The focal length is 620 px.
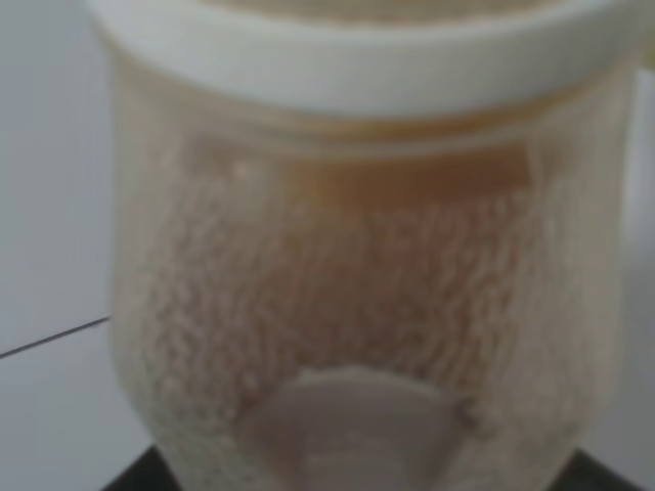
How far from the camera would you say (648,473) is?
0.157 m

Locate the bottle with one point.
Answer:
(338, 308)
